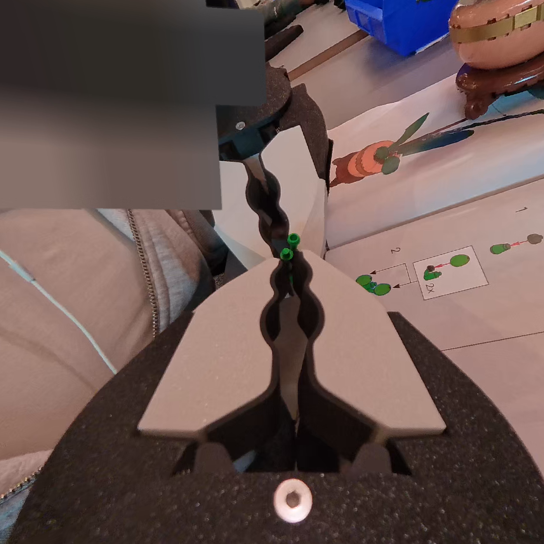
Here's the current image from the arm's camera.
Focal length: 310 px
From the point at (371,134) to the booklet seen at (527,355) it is 259 mm.
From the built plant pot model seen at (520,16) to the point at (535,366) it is 213 mm.
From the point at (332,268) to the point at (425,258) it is 97 mm.
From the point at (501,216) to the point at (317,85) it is 428 mm.
